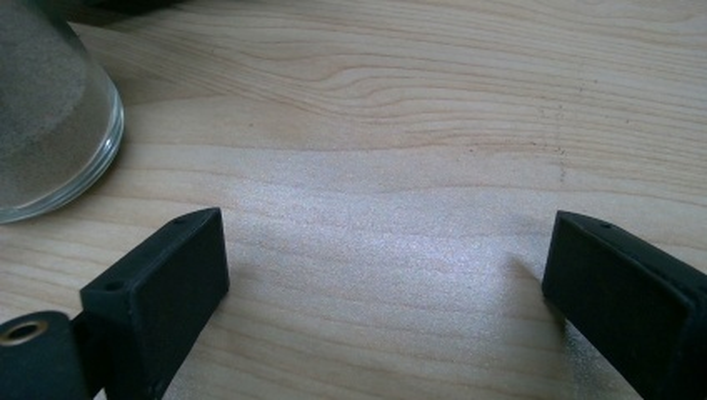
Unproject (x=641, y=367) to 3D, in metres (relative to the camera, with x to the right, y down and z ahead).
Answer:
(0.030, 0.017, 0.037)

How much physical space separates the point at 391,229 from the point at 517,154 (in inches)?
1.19

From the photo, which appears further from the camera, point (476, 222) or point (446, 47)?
point (446, 47)

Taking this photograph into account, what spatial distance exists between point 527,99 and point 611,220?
0.098ft

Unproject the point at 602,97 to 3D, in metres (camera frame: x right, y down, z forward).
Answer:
(0.054, -0.022, 0.077)

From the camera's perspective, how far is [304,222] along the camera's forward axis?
0.064 meters

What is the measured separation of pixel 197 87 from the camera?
0.262ft

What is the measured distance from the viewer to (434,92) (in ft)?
0.258

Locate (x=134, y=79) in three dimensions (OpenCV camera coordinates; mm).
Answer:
(-49, -27, 81)

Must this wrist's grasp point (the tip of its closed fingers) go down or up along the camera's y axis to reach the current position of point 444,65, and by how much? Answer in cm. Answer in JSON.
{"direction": "up", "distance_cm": 3.7}

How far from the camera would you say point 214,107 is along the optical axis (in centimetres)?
7.7

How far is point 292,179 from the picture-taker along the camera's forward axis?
2.70 inches

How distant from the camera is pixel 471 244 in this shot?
0.062 m

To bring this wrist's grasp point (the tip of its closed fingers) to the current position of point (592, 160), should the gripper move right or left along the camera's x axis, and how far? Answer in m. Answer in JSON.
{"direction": "right", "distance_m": 0.038}

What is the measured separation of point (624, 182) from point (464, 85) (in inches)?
1.43

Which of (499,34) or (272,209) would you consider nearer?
(272,209)

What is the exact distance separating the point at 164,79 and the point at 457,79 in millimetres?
66

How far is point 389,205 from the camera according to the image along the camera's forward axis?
0.216 ft

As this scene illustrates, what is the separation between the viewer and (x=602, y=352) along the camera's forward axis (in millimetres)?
42

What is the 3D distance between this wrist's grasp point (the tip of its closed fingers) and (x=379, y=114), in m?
0.044

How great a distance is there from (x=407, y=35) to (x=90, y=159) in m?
0.072

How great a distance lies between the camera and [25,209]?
60 millimetres

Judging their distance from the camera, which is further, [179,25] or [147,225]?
[179,25]

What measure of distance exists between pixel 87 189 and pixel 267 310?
0.043m

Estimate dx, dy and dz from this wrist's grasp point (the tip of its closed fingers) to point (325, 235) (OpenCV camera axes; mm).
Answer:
(-14, 0, -49)
